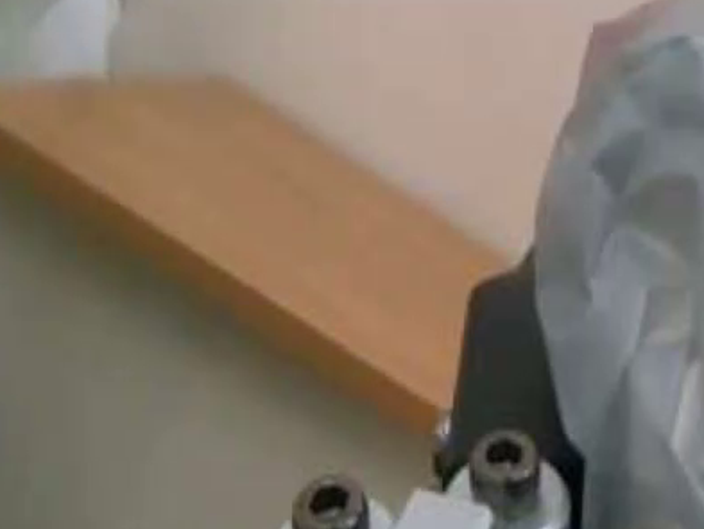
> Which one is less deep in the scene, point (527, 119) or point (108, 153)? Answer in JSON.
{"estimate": "point (108, 153)"}
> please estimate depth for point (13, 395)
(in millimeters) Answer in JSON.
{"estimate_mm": 427}
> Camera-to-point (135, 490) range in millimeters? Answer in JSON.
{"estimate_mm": 422}
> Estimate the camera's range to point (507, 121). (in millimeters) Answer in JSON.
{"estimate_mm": 688}
